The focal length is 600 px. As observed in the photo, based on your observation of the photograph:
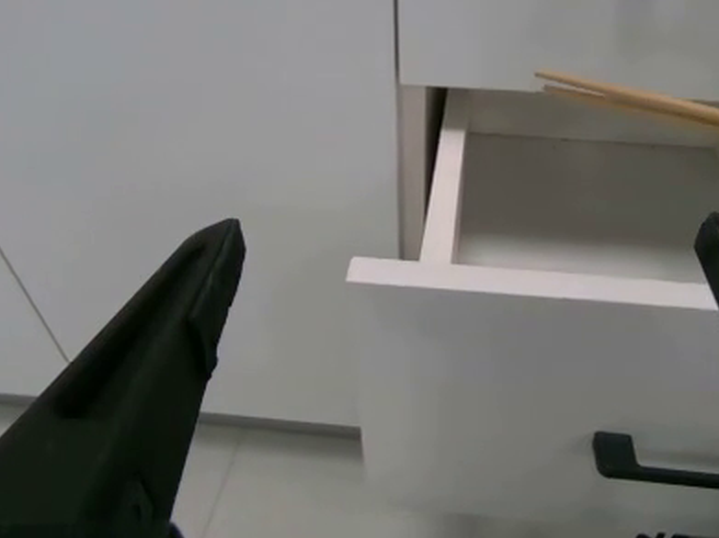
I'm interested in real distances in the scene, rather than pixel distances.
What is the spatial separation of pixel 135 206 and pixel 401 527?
1.474ft

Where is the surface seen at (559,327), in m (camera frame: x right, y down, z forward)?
(0.094, 0.028, 0.275)

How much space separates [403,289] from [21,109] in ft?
1.219

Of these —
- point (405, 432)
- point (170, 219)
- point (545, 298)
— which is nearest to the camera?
point (545, 298)

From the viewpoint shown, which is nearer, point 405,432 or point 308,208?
point 405,432

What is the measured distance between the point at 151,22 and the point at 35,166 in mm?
178

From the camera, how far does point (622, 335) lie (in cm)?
27.2

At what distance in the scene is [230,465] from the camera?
29.80 inches

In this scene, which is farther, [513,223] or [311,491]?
[311,491]

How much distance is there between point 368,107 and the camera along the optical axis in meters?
0.431

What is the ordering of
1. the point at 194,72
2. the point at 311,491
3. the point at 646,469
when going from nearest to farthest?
the point at 646,469 → the point at 194,72 → the point at 311,491

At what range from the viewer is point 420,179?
465 millimetres

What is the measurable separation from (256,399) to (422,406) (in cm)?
37.7

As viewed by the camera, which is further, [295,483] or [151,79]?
[295,483]

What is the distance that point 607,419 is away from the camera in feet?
1.026

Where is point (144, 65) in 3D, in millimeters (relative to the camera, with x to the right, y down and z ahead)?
(-149, -143, 446)

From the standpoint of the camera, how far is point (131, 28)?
0.430 m

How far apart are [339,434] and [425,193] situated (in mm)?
398

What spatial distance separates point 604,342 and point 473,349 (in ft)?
0.207

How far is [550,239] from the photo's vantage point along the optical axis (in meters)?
0.549

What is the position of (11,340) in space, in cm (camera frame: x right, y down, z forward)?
(-36.7, 7.7, 69.0)

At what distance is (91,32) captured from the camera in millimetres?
438

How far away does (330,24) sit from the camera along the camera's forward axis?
1.312 feet
